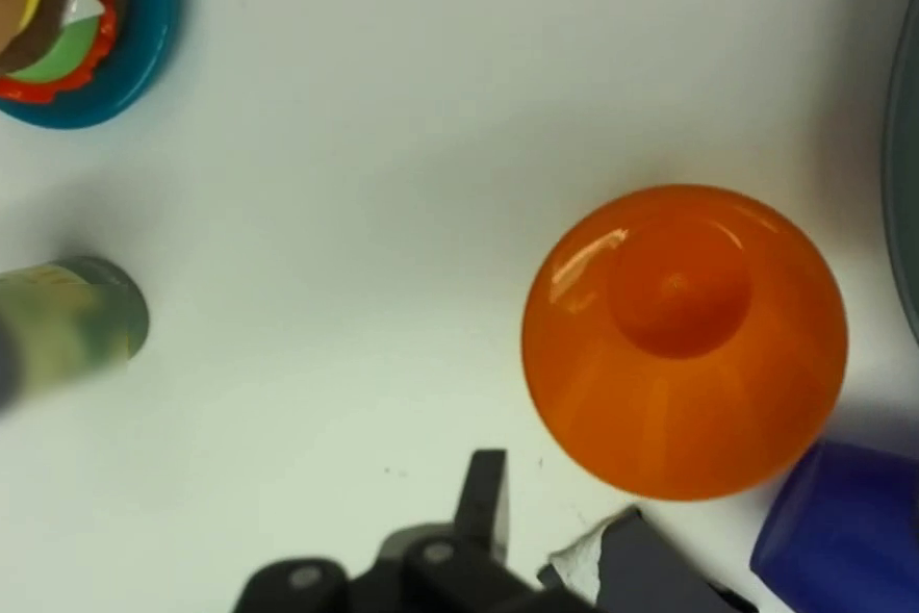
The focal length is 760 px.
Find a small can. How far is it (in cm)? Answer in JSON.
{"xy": [1, 336], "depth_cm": 23.3}
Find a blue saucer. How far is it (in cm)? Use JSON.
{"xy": [80, 107], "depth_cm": 25.7}
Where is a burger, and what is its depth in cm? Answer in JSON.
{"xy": [24, 45], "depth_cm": 22.3}
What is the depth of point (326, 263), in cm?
27.5
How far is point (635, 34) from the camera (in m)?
0.236
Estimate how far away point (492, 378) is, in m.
0.281
